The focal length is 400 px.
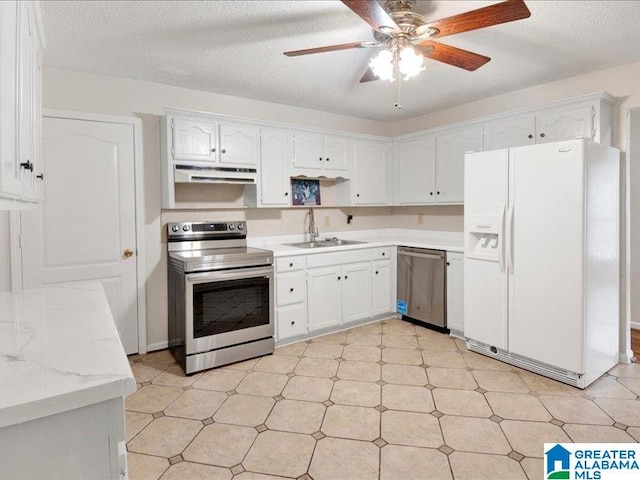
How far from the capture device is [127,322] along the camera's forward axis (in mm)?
3434

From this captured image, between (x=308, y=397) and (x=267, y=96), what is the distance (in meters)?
2.74

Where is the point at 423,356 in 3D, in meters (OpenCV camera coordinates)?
(0.88, 0.99, 3.41)

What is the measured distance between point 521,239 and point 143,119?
10.6 feet

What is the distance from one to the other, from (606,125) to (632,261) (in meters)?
1.87

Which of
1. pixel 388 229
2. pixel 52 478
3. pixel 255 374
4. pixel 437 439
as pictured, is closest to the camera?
pixel 52 478

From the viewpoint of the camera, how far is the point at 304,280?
377 centimetres

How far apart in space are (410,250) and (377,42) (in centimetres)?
250

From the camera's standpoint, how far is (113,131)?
3.30m

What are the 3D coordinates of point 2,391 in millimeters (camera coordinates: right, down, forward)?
(-695, 331, 881)

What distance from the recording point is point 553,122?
3352mm

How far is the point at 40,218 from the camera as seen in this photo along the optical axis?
305 cm

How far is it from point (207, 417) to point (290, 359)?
103 cm

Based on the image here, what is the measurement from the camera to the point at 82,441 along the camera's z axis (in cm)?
91

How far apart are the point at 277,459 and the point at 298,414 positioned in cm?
44

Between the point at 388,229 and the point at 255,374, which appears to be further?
the point at 388,229

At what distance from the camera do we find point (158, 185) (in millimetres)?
3520

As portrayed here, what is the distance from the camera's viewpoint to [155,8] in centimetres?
222

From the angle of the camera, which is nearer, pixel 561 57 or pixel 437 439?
pixel 437 439

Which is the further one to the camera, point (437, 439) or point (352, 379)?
point (352, 379)

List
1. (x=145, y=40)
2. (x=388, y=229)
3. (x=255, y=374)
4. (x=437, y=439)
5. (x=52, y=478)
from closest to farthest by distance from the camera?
(x=52, y=478), (x=437, y=439), (x=145, y=40), (x=255, y=374), (x=388, y=229)

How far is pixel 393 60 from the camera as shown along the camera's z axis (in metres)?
2.22

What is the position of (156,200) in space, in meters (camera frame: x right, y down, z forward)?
(-1.43, -0.35, 3.52)
